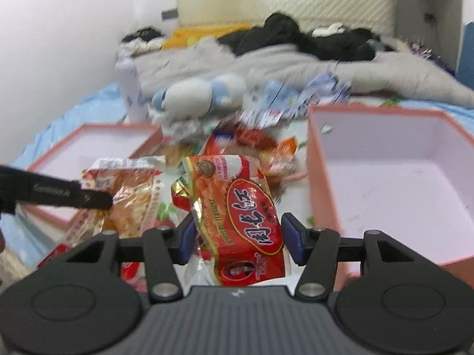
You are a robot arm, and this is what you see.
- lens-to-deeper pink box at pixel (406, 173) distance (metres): 0.41
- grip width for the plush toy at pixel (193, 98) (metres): 0.10
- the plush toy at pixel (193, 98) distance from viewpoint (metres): 0.61
